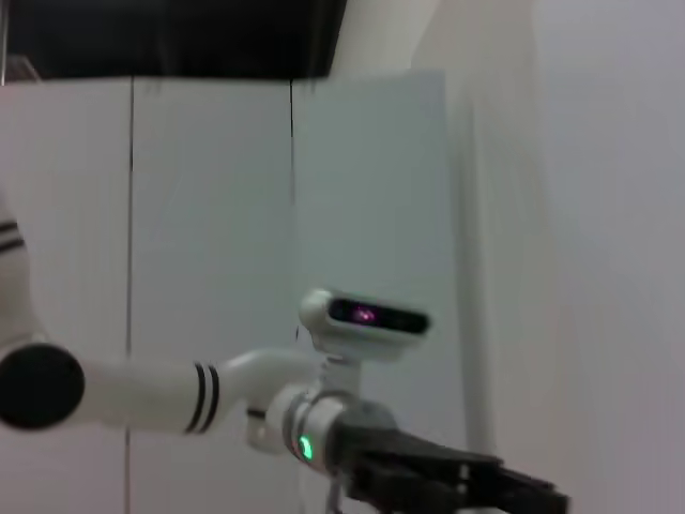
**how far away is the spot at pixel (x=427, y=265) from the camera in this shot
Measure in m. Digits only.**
1.3

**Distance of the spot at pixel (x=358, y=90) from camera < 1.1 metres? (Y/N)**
N.

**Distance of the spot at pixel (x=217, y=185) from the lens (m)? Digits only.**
1.4

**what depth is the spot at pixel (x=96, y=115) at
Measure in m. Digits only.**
1.4

